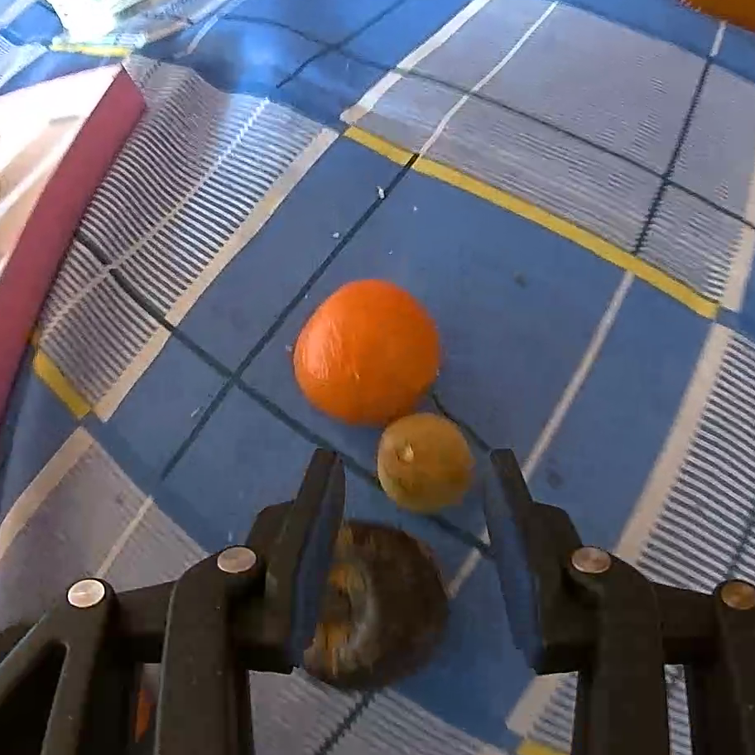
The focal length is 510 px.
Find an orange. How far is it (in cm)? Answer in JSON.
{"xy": [370, 348], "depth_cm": 13.0}
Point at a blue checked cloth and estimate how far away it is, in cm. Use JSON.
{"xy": [747, 329], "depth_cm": 15.5}
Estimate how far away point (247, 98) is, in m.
0.22
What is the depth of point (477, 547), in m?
0.14
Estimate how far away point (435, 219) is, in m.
0.19
